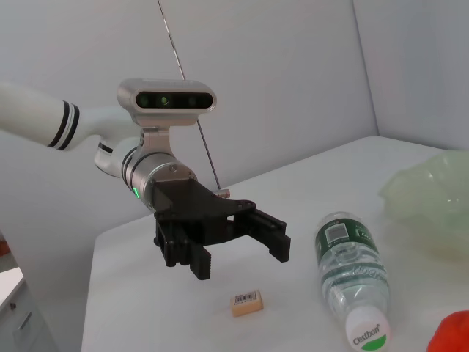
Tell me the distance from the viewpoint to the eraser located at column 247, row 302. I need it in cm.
45.2 cm from the camera.
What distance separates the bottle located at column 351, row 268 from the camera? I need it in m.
I'd say 0.383 m.
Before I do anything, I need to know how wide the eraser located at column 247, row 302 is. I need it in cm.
My estimate is 2.1 cm.
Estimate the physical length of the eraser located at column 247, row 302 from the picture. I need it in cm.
Around 3.3 cm long.
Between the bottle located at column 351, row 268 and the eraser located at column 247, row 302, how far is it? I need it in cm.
approx 12.2 cm
